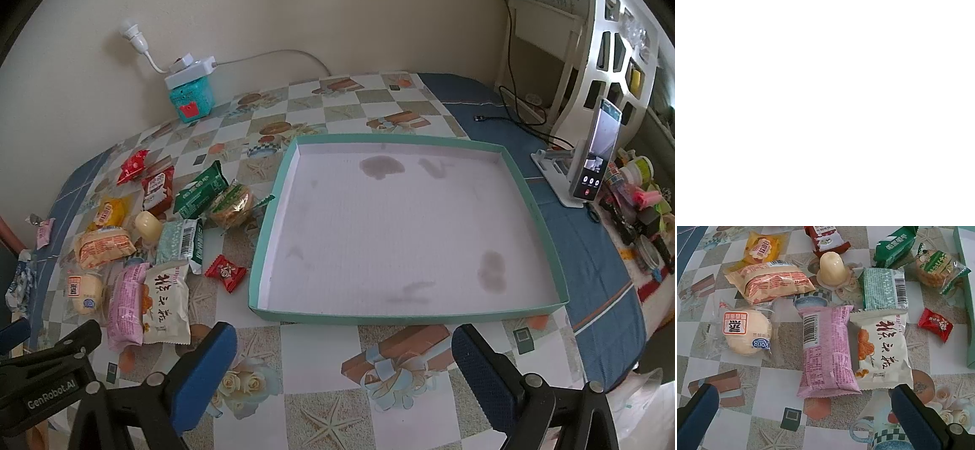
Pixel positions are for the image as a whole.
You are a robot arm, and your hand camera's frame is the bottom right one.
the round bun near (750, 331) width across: 57 mm.
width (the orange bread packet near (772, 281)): 47 mm.
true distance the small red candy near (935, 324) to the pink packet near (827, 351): 127 mm.
